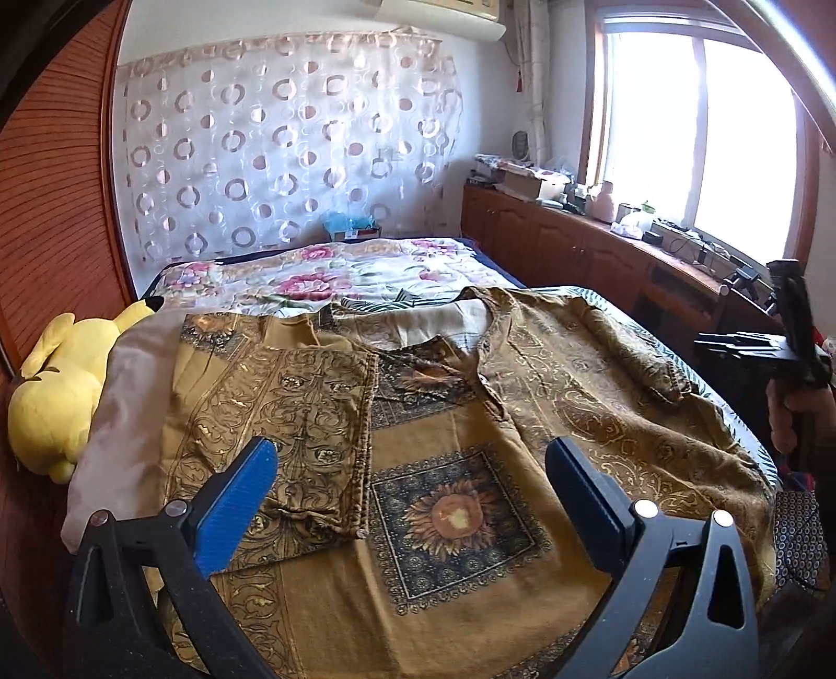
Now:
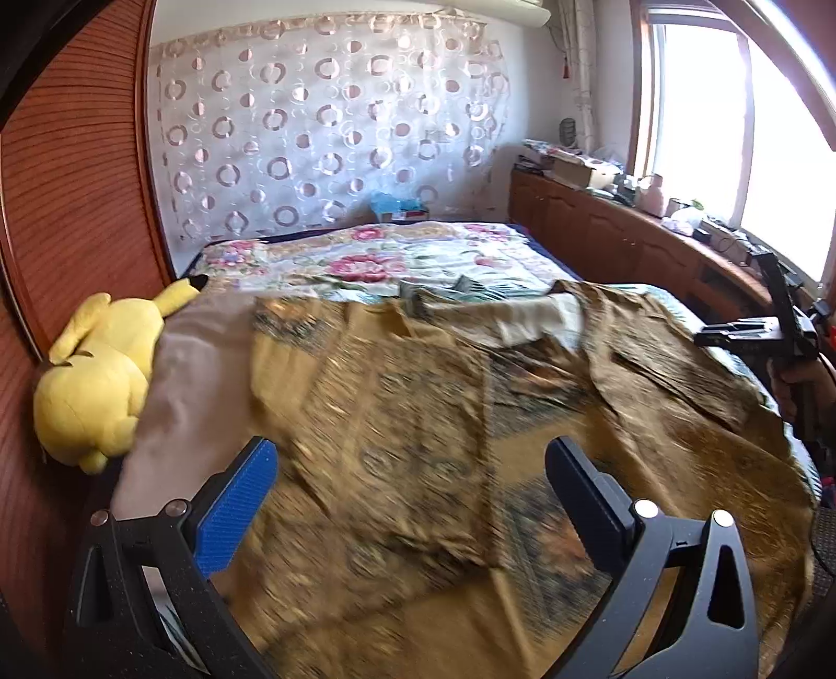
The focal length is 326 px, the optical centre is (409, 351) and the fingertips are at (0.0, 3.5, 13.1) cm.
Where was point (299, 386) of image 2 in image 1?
[209, 385]
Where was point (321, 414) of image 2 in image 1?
[224, 406]
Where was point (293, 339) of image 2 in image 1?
[211, 347]
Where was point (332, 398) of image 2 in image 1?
[235, 394]
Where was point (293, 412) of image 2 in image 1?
[201, 404]
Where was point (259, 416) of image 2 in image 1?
[175, 407]
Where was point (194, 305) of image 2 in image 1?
[140, 322]
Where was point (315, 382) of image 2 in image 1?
[223, 381]
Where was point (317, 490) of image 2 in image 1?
[213, 464]
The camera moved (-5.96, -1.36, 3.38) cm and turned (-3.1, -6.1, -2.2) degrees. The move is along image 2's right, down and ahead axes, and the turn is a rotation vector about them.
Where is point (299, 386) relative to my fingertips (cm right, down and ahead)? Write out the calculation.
Same point in image 1: (209, 385)
Lens distortion: too large to triangulate
Depth ≈ 19.2 cm
Right of the camera ≈ -6.8 cm
Down from the camera ≈ 2.1 cm
Offset = (right, down, depth) - fingertips = (-6.8, 2.1, 19.2) - (0.0, 3.5, 13.1) = (-6.8, -1.4, 6.1) cm
Between the fingers? no
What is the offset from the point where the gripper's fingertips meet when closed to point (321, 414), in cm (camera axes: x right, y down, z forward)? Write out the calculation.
Same point in image 1: (224, 406)
Lens distortion: too large to triangulate
Depth ≈ 18.5 cm
Right of the camera ≈ -5.2 cm
Down from the camera ≈ 3.7 cm
Offset = (right, down, depth) - fingertips = (-5.2, 3.7, 18.5) - (0.0, 3.5, 13.1) = (-5.2, 0.2, 5.4) cm
Between the fingers? no
